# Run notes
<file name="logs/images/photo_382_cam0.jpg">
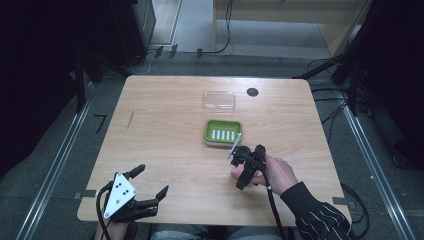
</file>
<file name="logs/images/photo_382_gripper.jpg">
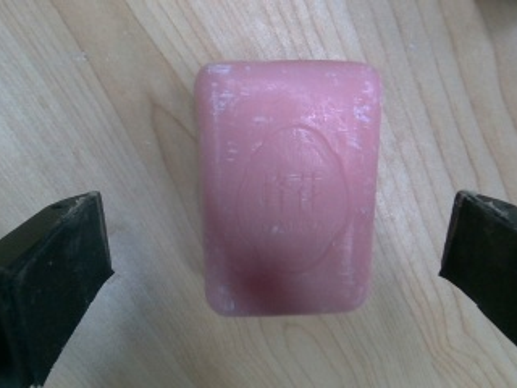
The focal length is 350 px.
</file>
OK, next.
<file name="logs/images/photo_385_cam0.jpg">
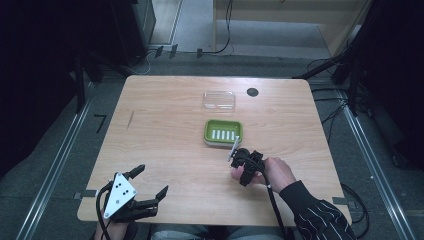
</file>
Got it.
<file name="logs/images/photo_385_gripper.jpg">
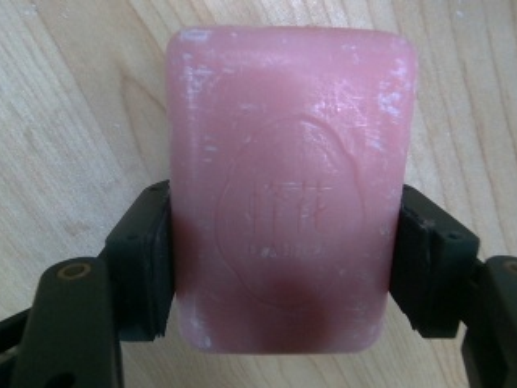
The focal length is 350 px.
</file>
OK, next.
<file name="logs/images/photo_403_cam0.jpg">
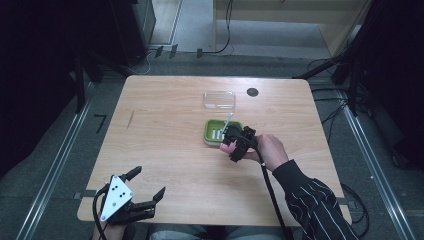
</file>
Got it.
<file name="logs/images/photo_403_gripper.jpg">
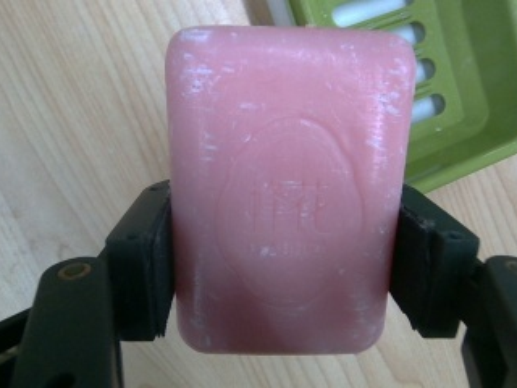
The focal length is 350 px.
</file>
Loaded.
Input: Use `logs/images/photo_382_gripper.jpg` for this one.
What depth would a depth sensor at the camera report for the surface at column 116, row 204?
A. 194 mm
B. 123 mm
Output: B
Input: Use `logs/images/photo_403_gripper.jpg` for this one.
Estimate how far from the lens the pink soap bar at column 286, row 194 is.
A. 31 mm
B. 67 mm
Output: B
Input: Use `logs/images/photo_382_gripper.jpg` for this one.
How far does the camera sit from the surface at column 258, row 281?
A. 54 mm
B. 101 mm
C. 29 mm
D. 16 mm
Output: B
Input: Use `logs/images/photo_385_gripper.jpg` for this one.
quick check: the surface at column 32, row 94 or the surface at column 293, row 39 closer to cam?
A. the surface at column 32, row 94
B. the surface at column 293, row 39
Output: B
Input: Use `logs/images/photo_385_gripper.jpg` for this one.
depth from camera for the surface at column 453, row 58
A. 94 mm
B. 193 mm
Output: A
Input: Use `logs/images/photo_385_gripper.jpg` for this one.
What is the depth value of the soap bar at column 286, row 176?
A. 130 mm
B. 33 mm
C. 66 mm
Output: C
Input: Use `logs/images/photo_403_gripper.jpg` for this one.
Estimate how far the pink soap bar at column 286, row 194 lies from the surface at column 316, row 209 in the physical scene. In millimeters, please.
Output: 6 mm
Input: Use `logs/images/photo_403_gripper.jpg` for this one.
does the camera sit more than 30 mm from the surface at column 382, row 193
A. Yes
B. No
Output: A
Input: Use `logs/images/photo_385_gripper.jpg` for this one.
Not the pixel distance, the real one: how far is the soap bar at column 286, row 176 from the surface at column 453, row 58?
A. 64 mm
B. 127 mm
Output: A
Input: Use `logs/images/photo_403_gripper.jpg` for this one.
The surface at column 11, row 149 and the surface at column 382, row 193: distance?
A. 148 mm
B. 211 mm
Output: A
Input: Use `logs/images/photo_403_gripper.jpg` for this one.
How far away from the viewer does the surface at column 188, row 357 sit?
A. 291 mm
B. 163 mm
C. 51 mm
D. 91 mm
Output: B
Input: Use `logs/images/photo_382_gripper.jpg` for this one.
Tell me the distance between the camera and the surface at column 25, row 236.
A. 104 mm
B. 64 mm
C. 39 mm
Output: B
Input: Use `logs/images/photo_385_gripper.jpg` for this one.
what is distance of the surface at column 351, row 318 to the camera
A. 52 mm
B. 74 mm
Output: B
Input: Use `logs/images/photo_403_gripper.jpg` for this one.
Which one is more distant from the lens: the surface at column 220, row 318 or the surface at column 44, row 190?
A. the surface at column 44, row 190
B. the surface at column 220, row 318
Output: A
